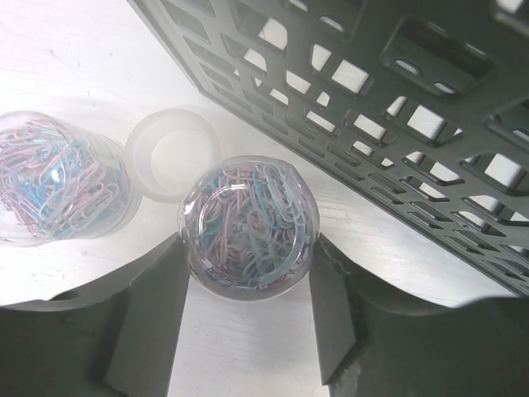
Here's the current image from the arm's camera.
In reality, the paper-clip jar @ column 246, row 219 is 0.057 m wide.
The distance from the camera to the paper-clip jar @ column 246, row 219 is 0.129 m.
